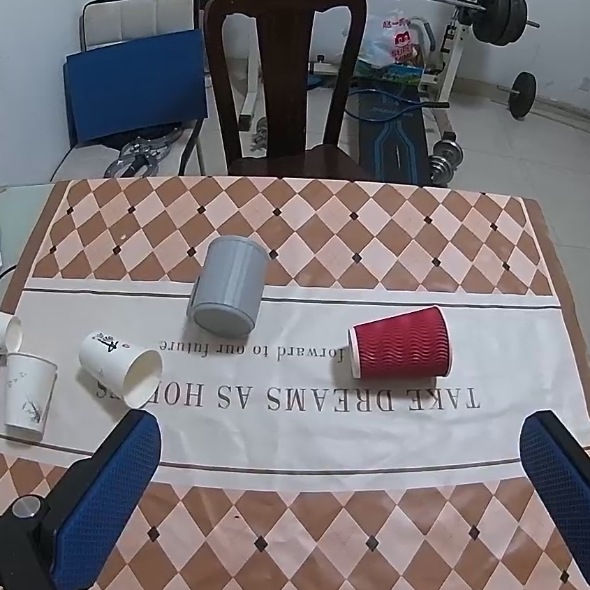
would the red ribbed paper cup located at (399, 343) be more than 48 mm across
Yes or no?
Yes.
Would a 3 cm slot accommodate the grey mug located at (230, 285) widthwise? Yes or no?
No.
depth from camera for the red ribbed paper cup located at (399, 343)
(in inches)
18.6 in.
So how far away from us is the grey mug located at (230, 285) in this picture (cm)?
48.1 cm.
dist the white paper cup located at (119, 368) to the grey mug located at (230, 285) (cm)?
15.8 cm.
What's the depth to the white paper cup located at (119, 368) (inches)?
16.5 in.
